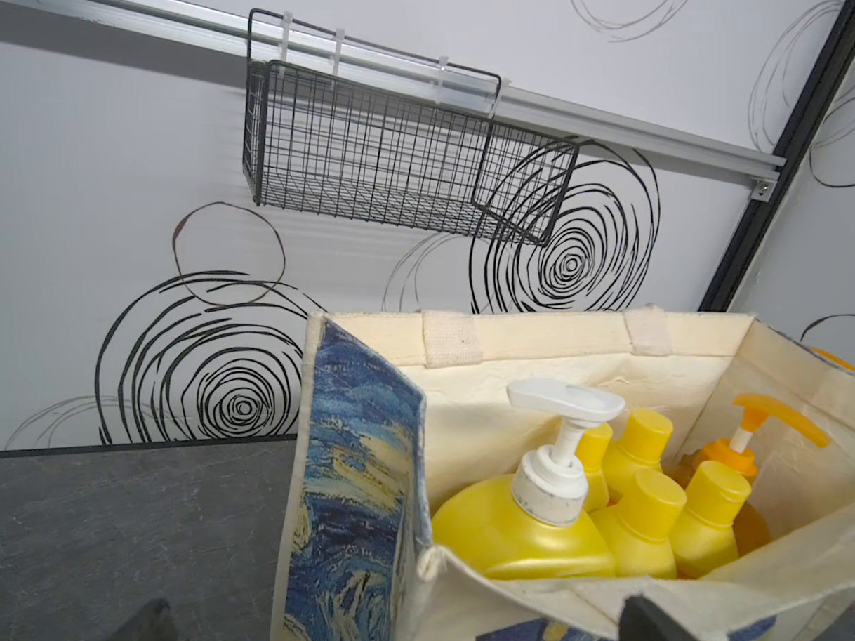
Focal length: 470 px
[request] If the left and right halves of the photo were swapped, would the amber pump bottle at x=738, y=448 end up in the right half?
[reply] No.
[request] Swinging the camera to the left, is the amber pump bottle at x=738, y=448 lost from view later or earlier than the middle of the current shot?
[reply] Earlier.
